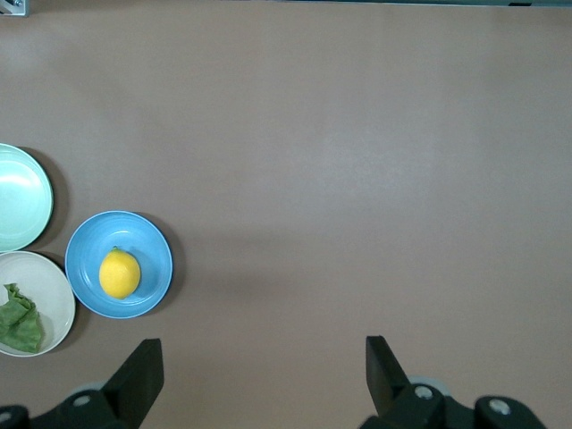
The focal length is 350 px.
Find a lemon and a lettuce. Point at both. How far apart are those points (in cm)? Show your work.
Lemon: pixel (119, 273), depth ≈ 58.8 cm
Lettuce: pixel (19, 322), depth ≈ 64.1 cm
Difference across the image ≈ 23.7 cm
Depth difference = 64.1 - 58.8 = 5.3 cm
Total distance = √(difference across the image² + depth difference²) = √(23.7² + 5.3²) = 24.3 cm
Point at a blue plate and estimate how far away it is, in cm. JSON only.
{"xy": [151, 241], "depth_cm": 63.5}
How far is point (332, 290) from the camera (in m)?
0.637
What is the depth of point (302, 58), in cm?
61.8
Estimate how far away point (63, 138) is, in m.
0.643
